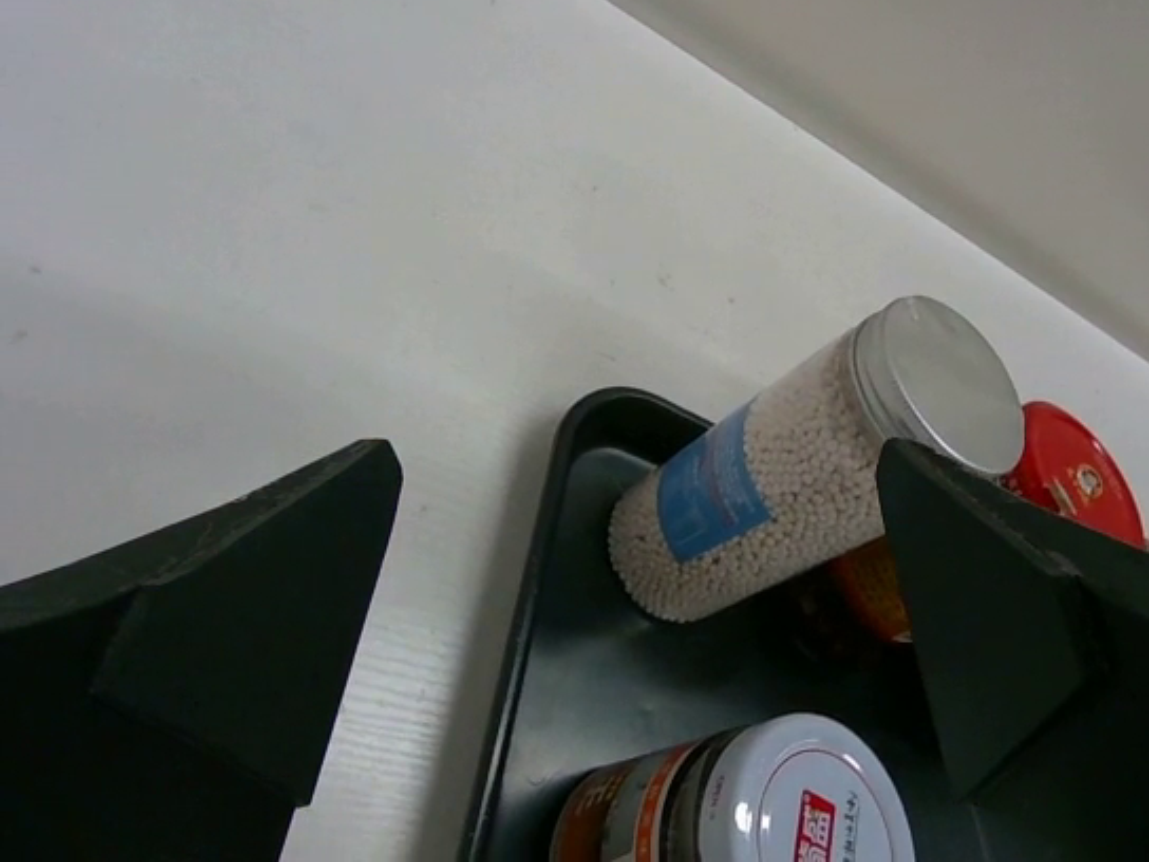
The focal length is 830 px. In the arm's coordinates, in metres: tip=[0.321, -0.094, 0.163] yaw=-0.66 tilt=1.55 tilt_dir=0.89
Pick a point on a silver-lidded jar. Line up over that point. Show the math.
Silver-lidded jar: pixel (820, 429)
Spot straight below the gripper: (362, 677)
Gap right in the picture ≈ 0.081 m
Gap up in the picture ≈ 0.053 m
Picture right, in the arm's axes = (cos(yaw), sin(yaw)) = (cos(-0.66), sin(-0.66)) = (0.790, -0.613)
Picture up, in the arm's axes = (-sin(yaw), cos(yaw)) = (0.613, 0.790)
Move = gap right × picture right + gap up × picture up = 0.081 × (0.790, -0.613) + 0.053 × (0.613, 0.790) = (0.096, -0.008) m
Goal = tip + move = (0.321, -0.094) + (0.096, -0.008) = (0.417, -0.102) m
Length of the move = √(0.096² + (-0.008)²) = 0.096 m
Lined up to begin with (within 0.02 m)? 0.096 ≥ 0.02, so no
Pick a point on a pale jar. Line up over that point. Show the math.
Pale jar: pixel (782, 472)
Spot straight below the gripper: (362, 677)
Gap right in the picture ≈ 0.083 m
Gap up in the picture ≈ 0.049 m
Picture right, in the arm's axes = (cos(yaw), sin(yaw)) = (cos(-0.66), sin(-0.66)) = (0.790, -0.613)
Picture up, in the arm's axes = (-sin(yaw), cos(yaw)) = (0.613, 0.790)
Move = gap right × picture right + gap up × picture up = 0.083 × (0.790, -0.613) + 0.049 × (0.613, 0.790) = (0.096, -0.012) m
Goal = tip + move = (0.321, -0.094) + (0.096, -0.012) = (0.417, -0.106) m
Length of the move = √(0.096² + (-0.012)²) = 0.097 m
Lined up to begin with (within 0.02 m)? 0.097 ≥ 0.02, so no
